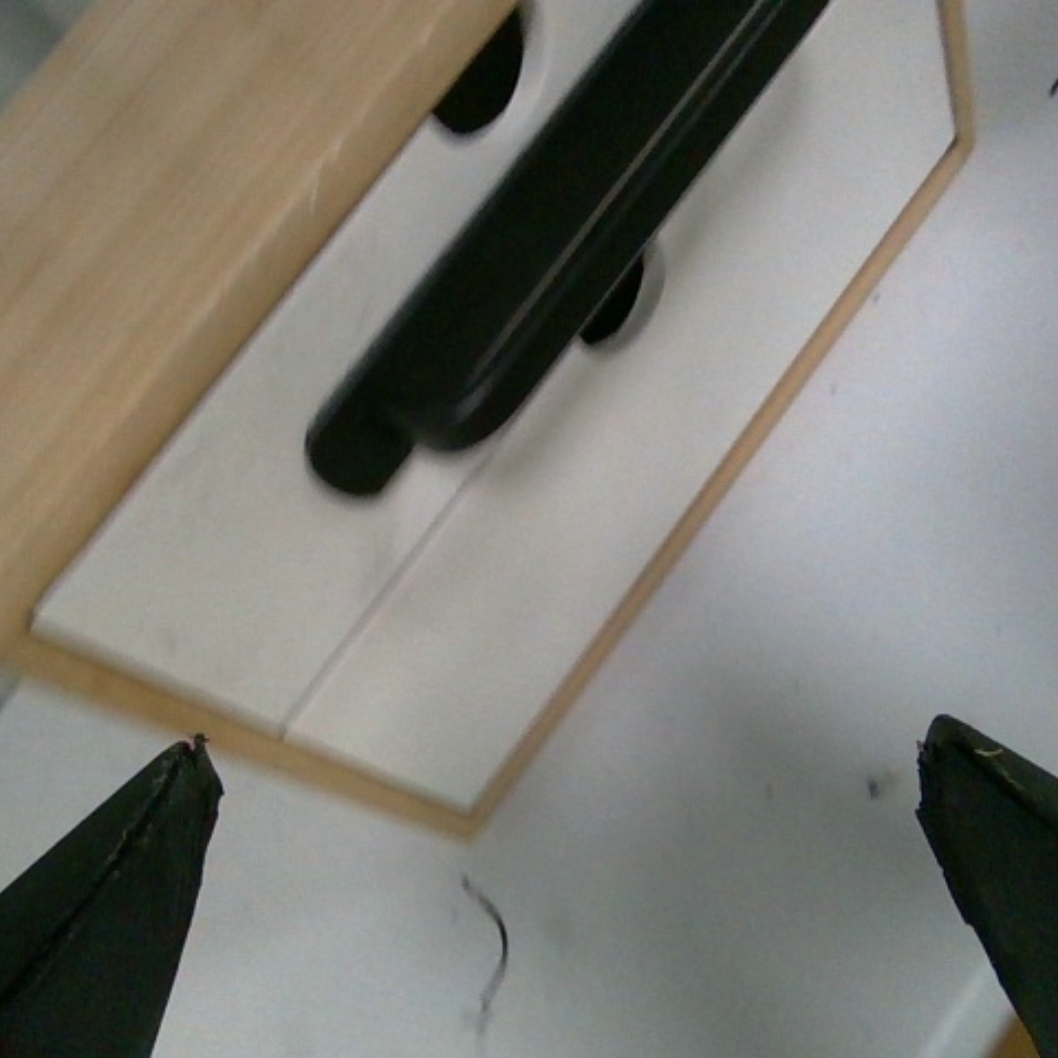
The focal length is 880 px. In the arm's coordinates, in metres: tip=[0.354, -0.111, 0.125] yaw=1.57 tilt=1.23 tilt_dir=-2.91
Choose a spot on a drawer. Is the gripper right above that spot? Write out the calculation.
Drawer: at (243, 554)
Spot straight below the gripper: (863, 995)
Error right in the image ≈ -0.088 m
Error up in the image ≈ 0.075 m
Image right, in the arm's axes = (cos(yaw), sin(yaw)) = (cos(1.57), sin(1.57)) = (0.001, 1.000)
Image up, in the arm's axes = (-sin(yaw), cos(yaw)) = (-1.000, 0.001)
Move = error right * image right + error up * image up = -0.088 * (0.001, 1.000) + 0.075 * (-1.000, 0.001) = (-0.075, -0.088) m
Target = tip + move = (0.354, -0.111) + (-0.075, -0.088) = (0.279, -0.199) m
Distance to move = sqrt((-0.075)^2 + (-0.088)^2) = 0.116 m
Lined up (within 0.02 m)? 0.116 >= 0.02, so no
